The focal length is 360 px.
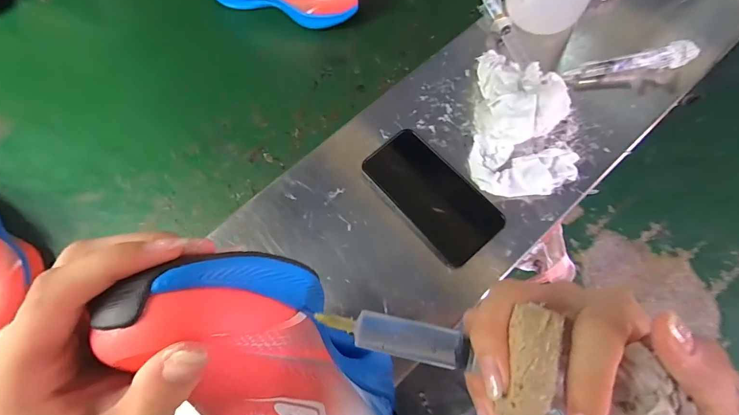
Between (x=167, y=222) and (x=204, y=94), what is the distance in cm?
18.1

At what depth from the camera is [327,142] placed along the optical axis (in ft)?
1.370

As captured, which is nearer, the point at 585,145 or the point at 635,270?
the point at 585,145

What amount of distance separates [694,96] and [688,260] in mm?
532

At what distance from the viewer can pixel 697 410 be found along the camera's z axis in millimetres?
139

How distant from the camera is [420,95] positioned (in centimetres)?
42.3

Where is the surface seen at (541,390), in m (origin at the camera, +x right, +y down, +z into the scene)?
(0.063, 0.067, 0.133)

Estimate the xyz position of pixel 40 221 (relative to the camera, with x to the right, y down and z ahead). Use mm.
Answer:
(-399, 17, 433)

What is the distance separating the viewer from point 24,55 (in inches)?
20.34

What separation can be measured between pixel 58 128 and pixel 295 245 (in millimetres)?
370

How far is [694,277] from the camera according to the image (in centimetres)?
107.1

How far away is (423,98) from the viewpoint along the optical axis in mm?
420

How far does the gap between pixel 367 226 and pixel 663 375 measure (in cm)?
26.3

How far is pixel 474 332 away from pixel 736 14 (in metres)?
0.565

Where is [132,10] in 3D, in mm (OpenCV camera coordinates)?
(-375, -311, 562)

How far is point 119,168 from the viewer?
0.444 metres

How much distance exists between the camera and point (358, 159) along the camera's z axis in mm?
399

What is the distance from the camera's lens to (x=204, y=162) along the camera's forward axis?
1.449 ft

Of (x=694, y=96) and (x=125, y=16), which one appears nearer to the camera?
(x=125, y=16)

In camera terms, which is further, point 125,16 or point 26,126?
point 125,16

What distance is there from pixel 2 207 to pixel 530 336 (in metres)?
0.599

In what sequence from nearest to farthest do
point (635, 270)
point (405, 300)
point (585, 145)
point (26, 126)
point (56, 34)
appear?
point (405, 300)
point (585, 145)
point (26, 126)
point (56, 34)
point (635, 270)

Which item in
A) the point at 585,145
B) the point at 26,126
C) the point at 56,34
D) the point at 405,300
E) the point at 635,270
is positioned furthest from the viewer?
the point at 635,270
